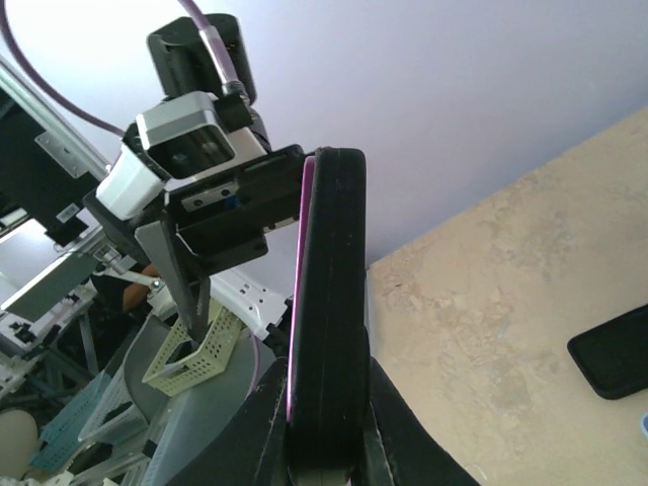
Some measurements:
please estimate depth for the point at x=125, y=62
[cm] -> ~71.2 centimeters
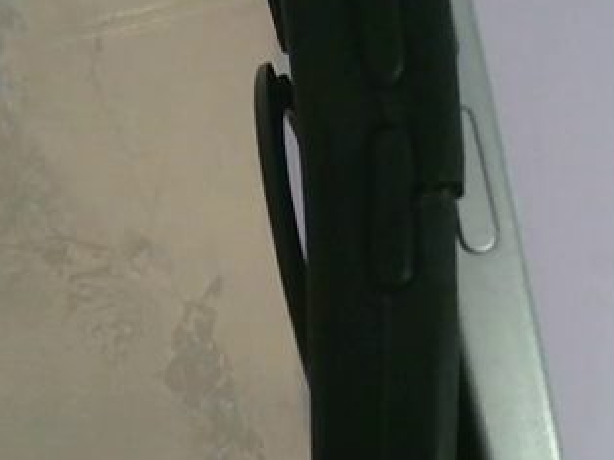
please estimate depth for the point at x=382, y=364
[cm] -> ~5.9 centimeters
